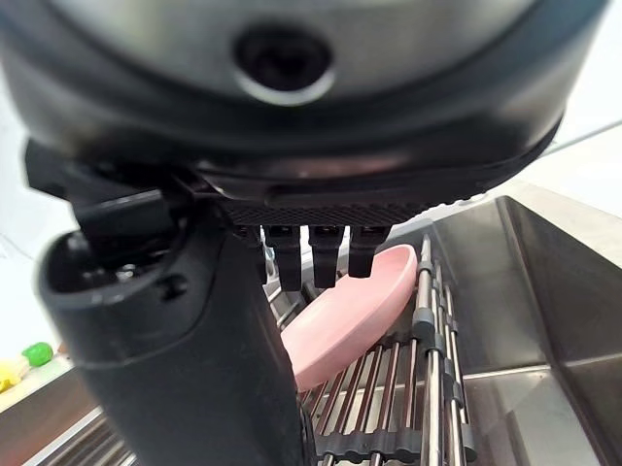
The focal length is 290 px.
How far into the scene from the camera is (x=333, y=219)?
8.3 centimetres

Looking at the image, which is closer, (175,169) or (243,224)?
(175,169)

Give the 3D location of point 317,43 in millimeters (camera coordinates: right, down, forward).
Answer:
(1, -31, 46)

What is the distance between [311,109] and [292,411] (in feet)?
0.260

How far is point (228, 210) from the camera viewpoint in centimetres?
7.5

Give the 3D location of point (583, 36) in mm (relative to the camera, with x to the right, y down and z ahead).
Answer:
(42, -32, 43)

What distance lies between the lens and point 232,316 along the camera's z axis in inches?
2.60

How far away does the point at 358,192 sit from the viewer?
62mm

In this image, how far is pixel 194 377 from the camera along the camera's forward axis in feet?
0.199

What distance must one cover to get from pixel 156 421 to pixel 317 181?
60 millimetres

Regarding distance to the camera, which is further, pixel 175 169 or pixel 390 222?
pixel 390 222

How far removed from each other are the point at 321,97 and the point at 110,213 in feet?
0.144

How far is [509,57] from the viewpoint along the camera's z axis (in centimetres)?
4.6

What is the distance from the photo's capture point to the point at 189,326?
57 millimetres

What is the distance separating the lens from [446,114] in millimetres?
50

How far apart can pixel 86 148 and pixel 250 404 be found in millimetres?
64
